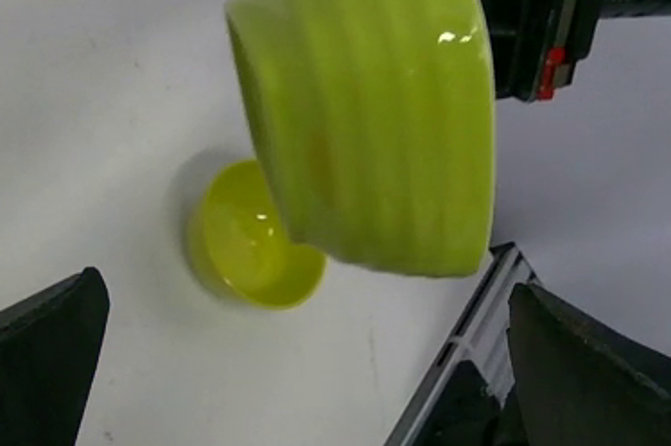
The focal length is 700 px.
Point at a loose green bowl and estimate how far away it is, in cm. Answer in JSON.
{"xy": [252, 235], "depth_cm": 54.9}
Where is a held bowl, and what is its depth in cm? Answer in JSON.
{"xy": [372, 117], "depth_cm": 15.8}
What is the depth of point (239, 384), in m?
0.514
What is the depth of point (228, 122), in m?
0.582
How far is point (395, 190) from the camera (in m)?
0.165
